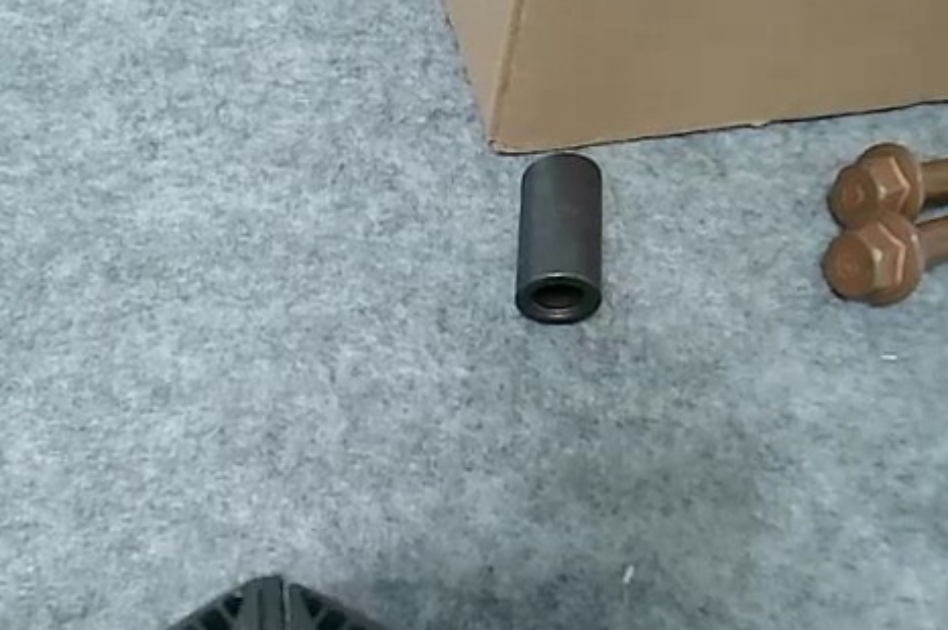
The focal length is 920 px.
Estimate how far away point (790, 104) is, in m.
0.225
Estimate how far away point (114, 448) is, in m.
0.192
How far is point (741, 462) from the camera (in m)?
0.189
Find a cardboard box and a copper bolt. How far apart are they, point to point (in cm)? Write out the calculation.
Cardboard box: at (580, 49), depth ≈ 20.1 cm
Copper bolt: at (887, 177), depth ≈ 20.2 cm
Offset across the image ≈ 7.3 cm
Depth offset = 20.2 − 20.1 = 0.1 cm
Total distance = √(offset across the image² + depth offset²) = √(7.3² + 0.1²) = 7.3 cm
